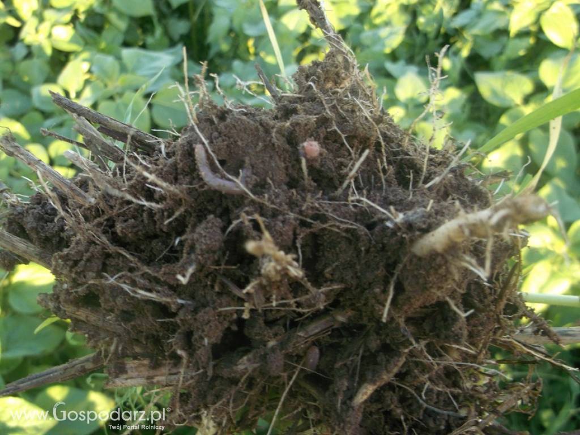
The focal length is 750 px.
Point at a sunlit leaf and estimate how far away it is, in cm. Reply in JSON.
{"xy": [503, 87], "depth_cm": 53.0}
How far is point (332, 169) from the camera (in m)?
0.302
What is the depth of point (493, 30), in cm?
62.0
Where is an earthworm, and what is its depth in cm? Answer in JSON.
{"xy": [212, 176], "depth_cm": 28.3}
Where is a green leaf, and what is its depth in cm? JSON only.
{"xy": [152, 64], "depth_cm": 56.1}
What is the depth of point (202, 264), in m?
0.283
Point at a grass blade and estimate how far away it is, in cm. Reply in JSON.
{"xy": [553, 123], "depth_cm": 32.1}
